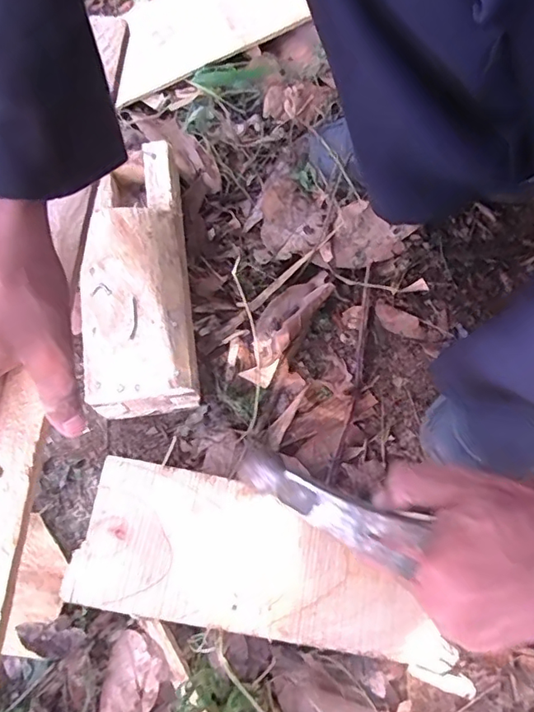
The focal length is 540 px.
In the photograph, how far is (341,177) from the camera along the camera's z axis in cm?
56.1

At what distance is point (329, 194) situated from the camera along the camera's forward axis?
1.876 feet

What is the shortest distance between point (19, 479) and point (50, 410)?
0.04 metres

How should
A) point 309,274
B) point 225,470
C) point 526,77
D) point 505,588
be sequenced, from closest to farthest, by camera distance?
point 505,588 < point 526,77 < point 225,470 < point 309,274

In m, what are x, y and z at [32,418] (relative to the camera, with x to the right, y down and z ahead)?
(-0.126, 0.034, 0.292)

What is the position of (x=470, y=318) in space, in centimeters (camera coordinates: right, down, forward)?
(20.8, -3.8, 55.3)

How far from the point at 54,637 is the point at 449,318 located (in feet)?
1.51

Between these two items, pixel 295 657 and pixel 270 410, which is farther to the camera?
pixel 270 410

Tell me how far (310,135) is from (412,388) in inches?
11.75

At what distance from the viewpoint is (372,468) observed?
1.673 ft

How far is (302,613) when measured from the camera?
0.45 metres

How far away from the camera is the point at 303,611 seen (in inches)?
17.60

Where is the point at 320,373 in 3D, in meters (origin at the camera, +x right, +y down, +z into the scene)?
(0.054, 0.018, 0.538)

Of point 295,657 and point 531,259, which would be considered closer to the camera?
point 295,657

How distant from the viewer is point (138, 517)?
1.520 feet

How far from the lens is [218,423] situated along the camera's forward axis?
50.4 centimetres

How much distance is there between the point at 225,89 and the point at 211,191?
12.5cm

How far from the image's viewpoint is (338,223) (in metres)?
0.57

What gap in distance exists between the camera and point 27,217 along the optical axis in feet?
0.77

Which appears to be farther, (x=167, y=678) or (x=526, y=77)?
(x=167, y=678)

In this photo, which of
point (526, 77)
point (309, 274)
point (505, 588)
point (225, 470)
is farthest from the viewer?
point (309, 274)

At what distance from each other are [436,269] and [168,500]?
35.3 cm

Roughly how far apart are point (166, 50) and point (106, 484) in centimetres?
48.4
